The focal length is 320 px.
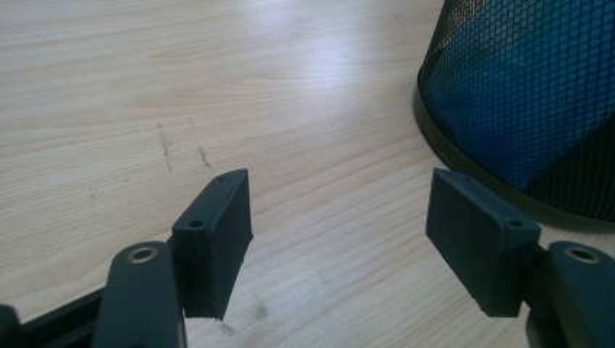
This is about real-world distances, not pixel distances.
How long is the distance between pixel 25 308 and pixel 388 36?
0.330m

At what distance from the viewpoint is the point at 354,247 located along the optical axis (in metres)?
0.172

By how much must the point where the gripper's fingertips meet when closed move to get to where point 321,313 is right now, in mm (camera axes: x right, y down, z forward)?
(-3, 59, 36)

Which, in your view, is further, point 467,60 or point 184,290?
point 467,60

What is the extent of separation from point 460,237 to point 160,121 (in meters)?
0.197

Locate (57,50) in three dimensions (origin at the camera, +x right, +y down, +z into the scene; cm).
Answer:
(-19.6, -9.7, 24.5)

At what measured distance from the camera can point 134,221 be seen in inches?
6.56

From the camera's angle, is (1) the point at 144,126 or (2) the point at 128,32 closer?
(1) the point at 144,126

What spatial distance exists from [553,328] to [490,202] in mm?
29

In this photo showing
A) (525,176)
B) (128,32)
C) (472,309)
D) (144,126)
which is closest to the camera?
(472,309)

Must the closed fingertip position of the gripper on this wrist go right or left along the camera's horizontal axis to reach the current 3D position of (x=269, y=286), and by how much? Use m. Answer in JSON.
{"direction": "left", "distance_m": 0.029}

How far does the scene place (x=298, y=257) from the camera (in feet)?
0.542

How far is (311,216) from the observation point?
0.592 ft

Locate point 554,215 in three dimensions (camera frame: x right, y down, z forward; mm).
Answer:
(149, 25, 189)

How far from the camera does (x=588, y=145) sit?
159 mm

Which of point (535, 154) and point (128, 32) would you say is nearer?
point (535, 154)

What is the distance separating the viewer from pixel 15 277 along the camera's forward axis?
0.144 m

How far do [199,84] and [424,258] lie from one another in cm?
19.6

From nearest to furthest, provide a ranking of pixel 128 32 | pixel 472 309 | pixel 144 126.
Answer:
pixel 472 309 → pixel 144 126 → pixel 128 32

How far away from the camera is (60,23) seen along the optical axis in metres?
0.265

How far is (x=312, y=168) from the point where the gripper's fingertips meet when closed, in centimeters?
8.9

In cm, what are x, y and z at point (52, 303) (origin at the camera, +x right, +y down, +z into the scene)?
(-11.4, 5.8, 13.9)

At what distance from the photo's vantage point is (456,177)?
9.4 cm

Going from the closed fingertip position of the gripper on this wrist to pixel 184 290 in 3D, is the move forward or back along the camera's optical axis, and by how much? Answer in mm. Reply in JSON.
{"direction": "back", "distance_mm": 42}

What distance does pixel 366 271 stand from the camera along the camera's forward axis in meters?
0.164

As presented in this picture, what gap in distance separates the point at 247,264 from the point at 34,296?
95 mm

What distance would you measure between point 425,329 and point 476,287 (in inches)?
3.41
